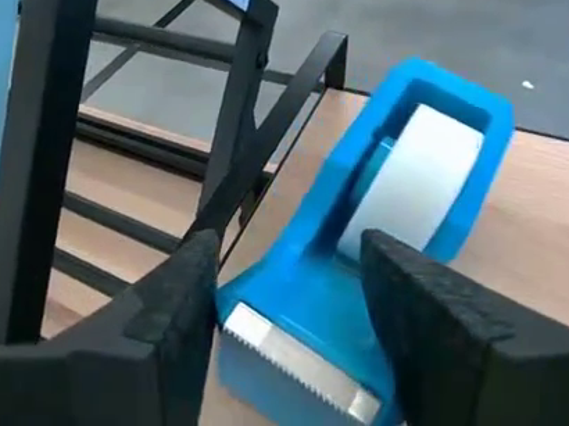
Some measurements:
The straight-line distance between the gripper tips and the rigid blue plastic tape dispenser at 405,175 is 38 millimeters.
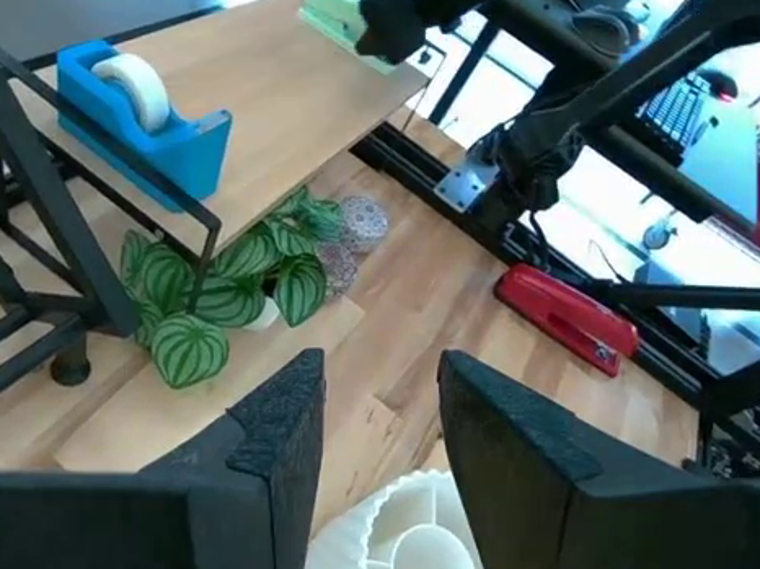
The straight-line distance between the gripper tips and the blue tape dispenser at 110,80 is 296 millimeters.
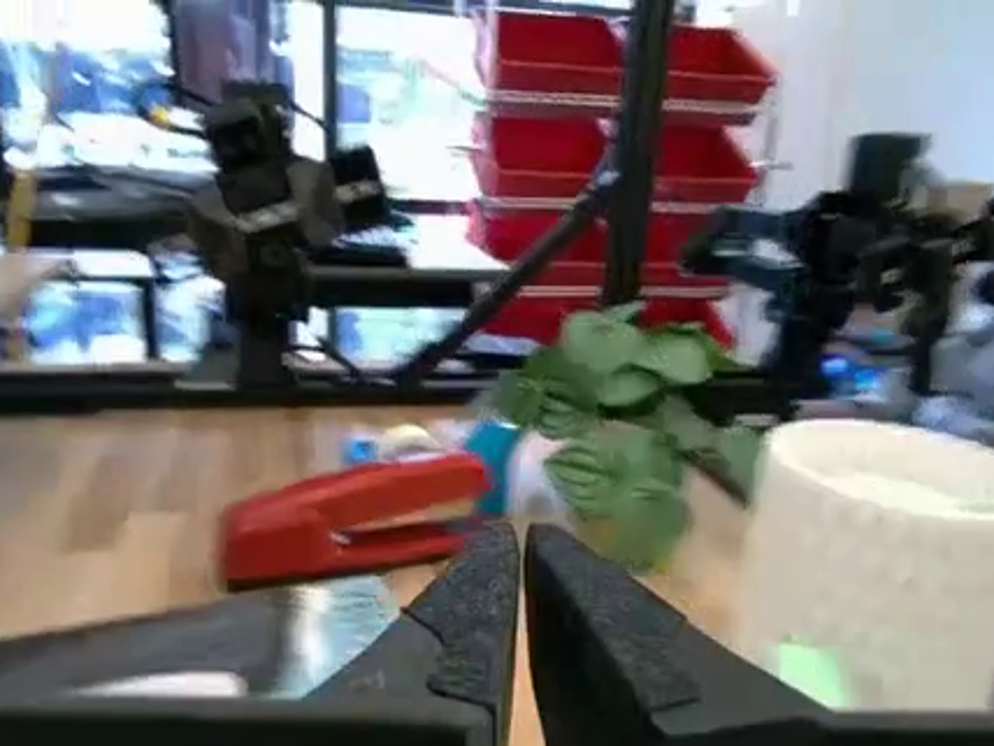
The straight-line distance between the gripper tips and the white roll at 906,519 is 252 millimeters.
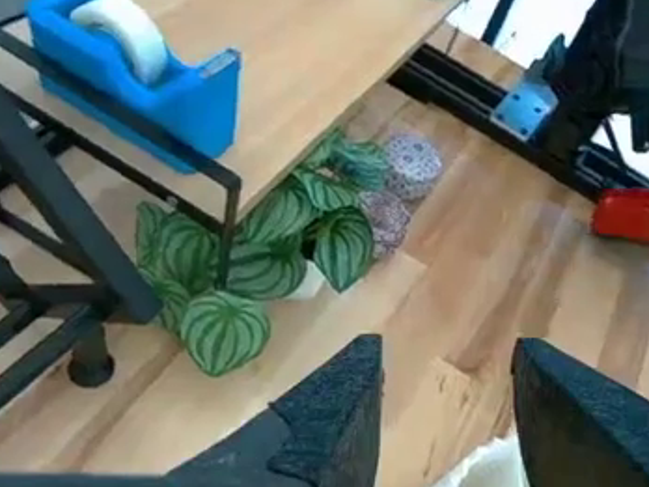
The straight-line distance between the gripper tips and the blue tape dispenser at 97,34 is 297 millimeters.
